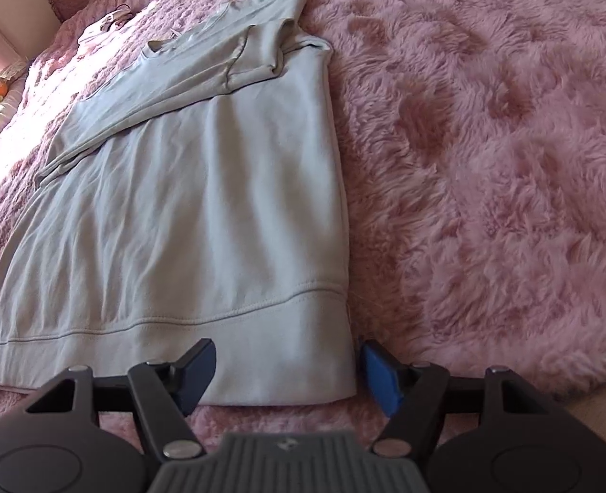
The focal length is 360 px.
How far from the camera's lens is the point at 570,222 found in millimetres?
129

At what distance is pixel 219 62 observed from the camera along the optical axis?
369mm

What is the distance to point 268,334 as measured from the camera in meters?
0.172

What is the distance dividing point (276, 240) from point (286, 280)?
2.8 cm

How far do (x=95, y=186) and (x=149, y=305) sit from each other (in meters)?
0.204

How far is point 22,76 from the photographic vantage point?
134.7cm

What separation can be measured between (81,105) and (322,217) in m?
0.632

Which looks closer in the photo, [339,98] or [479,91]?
[479,91]

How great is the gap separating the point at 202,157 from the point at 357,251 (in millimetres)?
166

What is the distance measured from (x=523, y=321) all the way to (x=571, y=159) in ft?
0.302

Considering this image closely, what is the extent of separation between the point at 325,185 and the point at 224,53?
10.54 inches

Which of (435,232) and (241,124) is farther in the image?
(241,124)

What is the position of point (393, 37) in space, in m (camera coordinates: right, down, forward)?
(0.084, -0.190, 0.279)

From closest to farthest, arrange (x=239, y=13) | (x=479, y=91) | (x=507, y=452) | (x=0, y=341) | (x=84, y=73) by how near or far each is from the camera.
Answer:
(x=507, y=452), (x=479, y=91), (x=0, y=341), (x=239, y=13), (x=84, y=73)

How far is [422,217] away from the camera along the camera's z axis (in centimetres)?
17.7

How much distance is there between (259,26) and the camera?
1.182ft

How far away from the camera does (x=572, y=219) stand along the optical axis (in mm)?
130

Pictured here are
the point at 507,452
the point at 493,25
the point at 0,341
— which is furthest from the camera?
the point at 0,341

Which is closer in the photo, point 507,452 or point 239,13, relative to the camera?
point 507,452

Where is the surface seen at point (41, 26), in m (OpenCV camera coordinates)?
(-1.657, -1.456, 1.508)

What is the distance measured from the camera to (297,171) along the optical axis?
225 millimetres

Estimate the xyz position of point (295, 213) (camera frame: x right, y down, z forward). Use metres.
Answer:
(-0.004, -0.019, 0.205)

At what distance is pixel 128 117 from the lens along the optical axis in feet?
1.297
